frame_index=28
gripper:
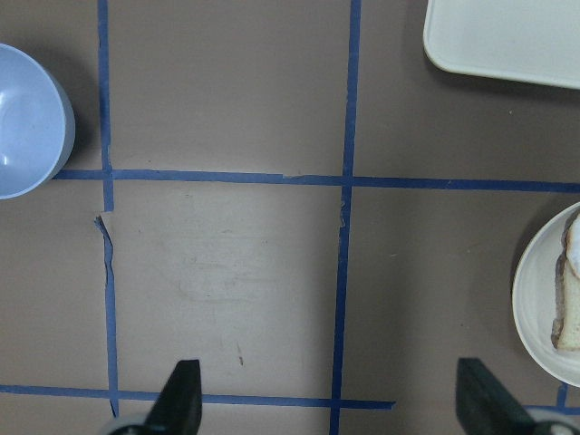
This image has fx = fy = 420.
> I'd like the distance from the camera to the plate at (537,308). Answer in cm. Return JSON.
{"value_cm": 42.8}
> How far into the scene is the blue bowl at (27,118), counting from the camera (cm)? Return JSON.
{"value_cm": 41.4}
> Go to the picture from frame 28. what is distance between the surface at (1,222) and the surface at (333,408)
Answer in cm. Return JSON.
{"value_cm": 40.3}
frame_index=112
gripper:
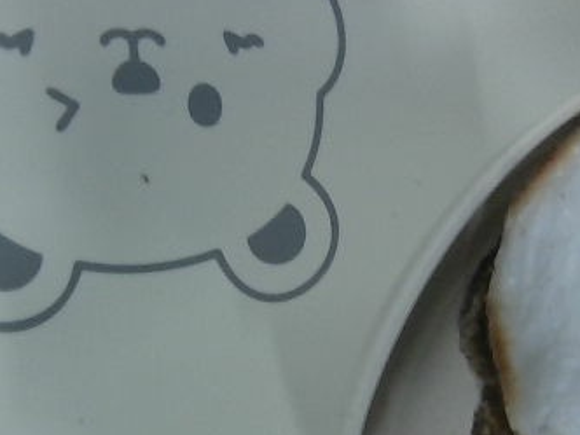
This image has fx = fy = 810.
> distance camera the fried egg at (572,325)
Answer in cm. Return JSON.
{"value_cm": 17.0}
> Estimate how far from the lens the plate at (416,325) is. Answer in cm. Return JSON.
{"value_cm": 18.4}
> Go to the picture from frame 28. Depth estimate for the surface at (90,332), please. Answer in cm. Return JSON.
{"value_cm": 44.9}
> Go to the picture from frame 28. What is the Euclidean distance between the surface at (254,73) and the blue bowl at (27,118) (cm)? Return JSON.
{"value_cm": 22.9}
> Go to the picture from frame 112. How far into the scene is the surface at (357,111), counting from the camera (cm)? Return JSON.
{"value_cm": 21.1}
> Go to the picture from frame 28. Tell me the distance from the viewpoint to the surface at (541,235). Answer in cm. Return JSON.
{"value_cm": 40.6}
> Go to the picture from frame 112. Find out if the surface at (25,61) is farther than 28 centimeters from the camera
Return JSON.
{"value": false}
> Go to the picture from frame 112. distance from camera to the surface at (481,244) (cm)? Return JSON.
{"value_cm": 18.5}
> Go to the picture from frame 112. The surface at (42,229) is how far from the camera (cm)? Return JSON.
{"value_cm": 18.4}
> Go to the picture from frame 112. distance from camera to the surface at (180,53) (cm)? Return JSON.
{"value_cm": 19.5}
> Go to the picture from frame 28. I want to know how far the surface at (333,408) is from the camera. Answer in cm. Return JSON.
{"value_cm": 45.5}
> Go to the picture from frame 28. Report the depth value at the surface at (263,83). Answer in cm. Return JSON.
{"value_cm": 41.0}
